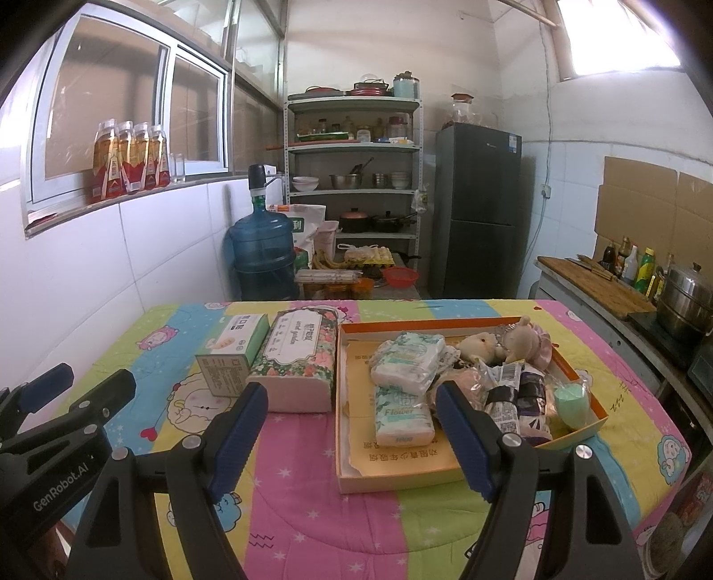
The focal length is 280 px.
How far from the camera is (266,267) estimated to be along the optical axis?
1.044 metres

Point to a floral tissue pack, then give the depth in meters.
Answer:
[295, 361], 0.269 meters

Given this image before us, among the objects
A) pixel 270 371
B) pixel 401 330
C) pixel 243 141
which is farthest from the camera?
pixel 243 141

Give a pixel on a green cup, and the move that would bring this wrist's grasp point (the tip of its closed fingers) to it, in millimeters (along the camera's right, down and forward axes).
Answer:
[573,402], offset (234, 60, 81)

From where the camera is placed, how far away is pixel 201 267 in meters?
0.812

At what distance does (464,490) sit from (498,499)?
18.3 cm

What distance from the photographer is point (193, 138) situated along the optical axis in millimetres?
815

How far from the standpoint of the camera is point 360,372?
33.5cm

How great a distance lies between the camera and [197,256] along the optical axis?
77.7 cm

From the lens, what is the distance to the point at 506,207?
1.705 m

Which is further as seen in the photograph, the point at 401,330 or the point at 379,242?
the point at 379,242

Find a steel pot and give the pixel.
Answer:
(686, 300)

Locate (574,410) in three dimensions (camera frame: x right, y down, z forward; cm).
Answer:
(23.8, 10.5, 20.9)

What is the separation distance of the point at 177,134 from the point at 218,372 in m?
0.976

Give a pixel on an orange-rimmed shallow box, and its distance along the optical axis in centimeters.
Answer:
(446, 459), 22.0 centimeters

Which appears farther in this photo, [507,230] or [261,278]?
[507,230]

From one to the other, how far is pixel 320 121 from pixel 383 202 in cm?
89.5

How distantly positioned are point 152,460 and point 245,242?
41.48 inches

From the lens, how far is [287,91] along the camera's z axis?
1628 mm

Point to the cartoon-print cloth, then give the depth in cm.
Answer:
(312,513), 17.9 cm

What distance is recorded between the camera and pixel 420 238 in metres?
2.217

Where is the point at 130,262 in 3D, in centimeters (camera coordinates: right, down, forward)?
(-51.1, -11.5, 46.6)

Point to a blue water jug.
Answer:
[263,254]
